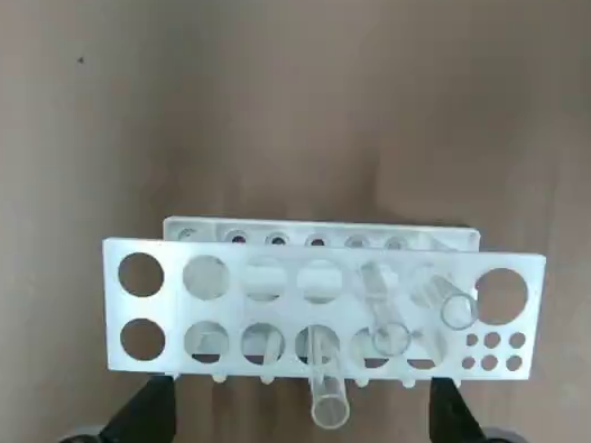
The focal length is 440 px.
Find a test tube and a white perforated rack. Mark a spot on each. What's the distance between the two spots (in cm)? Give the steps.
Test tube: at (322, 366), depth ≈ 21.0 cm
White perforated rack: at (252, 304), depth ≈ 21.4 cm
Gap in the image plane ≈ 4.5 cm
Depth gap = 21.4 − 21.0 = 0.4 cm
Straight-line distance = √(gap in the image plane² + depth gap²) = √(4.5² + 0.4²) = 4.5 cm
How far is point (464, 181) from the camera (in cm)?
30.6
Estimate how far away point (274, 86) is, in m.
0.289
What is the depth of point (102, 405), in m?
0.326
